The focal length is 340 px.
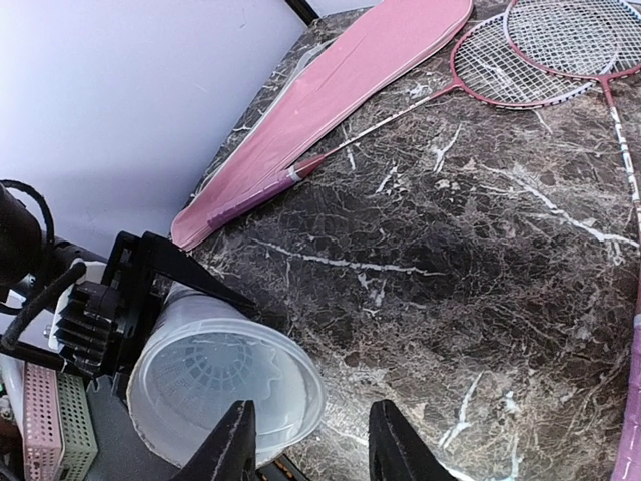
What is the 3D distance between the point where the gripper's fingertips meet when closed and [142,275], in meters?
0.151

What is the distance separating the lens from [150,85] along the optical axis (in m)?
0.584

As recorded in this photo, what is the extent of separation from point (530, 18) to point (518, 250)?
1.129 feet

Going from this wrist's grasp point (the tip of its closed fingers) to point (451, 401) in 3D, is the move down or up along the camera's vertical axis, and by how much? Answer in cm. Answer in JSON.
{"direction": "down", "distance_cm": 8.1}

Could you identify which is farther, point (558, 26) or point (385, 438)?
point (558, 26)

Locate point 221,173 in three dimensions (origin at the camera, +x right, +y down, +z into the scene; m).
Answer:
(-0.156, -0.117, 0.577)

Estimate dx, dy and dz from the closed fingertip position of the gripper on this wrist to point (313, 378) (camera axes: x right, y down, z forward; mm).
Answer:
(1, -1, 28)

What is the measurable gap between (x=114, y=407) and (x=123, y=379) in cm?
50.3

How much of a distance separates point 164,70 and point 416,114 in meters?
0.504

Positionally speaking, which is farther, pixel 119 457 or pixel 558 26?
pixel 119 457

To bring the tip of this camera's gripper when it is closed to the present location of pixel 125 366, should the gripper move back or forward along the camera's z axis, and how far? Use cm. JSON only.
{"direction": "forward", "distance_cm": 9.7}

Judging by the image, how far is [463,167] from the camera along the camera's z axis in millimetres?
330

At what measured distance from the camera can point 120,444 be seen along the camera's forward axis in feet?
1.596

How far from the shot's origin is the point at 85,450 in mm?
498

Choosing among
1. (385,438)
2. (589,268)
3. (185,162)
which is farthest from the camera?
(185,162)

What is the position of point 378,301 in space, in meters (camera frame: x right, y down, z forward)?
(0.066, 0.059, 0.331)

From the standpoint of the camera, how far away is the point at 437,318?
0.945 feet

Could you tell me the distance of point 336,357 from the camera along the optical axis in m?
0.333

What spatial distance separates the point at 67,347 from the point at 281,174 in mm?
386

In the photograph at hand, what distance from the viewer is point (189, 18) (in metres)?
0.583

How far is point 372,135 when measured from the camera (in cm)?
43.0

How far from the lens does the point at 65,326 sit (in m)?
0.116

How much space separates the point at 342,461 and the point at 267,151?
1.474 feet

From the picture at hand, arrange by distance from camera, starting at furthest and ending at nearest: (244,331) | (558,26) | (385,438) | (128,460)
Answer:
(128,460) > (558,26) > (244,331) > (385,438)

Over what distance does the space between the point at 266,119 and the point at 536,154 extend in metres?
0.435

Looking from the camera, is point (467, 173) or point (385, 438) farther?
point (467, 173)

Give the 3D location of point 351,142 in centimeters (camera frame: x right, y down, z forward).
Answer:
(5.4, -13.2, 44.8)
